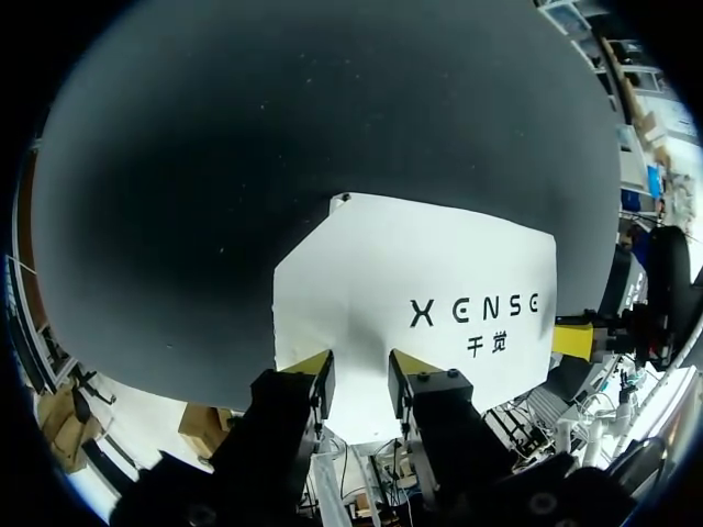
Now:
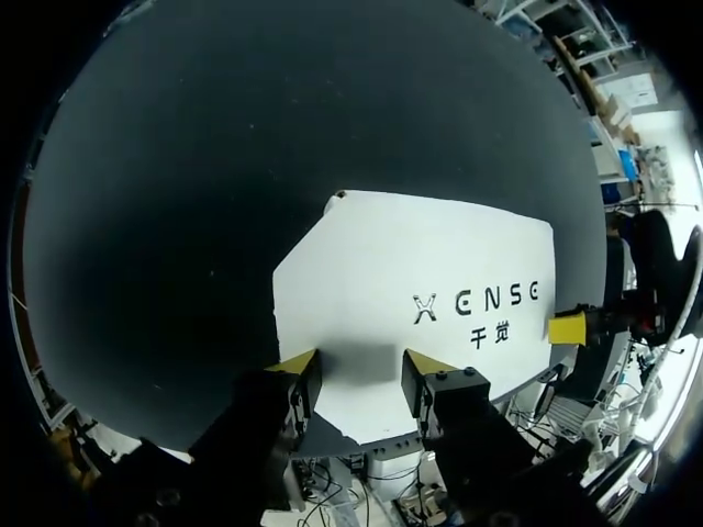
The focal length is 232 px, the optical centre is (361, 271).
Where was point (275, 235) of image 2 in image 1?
[280, 230]
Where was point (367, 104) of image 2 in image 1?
[383, 97]
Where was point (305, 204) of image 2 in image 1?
[310, 202]
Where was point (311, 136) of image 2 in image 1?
[320, 131]
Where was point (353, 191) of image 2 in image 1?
[357, 194]
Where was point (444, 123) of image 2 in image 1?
[463, 123]
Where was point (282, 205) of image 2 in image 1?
[288, 202]
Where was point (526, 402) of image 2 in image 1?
hidden
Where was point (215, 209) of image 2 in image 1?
[224, 201]
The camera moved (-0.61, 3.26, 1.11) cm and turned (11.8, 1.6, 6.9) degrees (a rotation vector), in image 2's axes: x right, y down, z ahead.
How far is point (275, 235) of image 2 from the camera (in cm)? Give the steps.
Match in image 1: (280, 230)
Lens distortion: small
With the camera's turn undone = (280, 230) rotated by (-11.8, -1.6, -6.9) degrees = (272, 288)
Shift in y = 288 - 235 = 53 px
Pixels from centre = 288 - 271 = 17 px
Depth = (focal length · move down - pixels from centre · move ahead) / shift = (232 · 3.26 - 17 · 1.11) / 53 = (756.32 - 18.87) / 53 = 737.45 / 53 = 13.9 cm
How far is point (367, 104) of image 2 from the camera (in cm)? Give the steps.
Match in image 1: (383, 97)
Lens distortion: too large to triangulate
Depth ≈ 14.8 cm
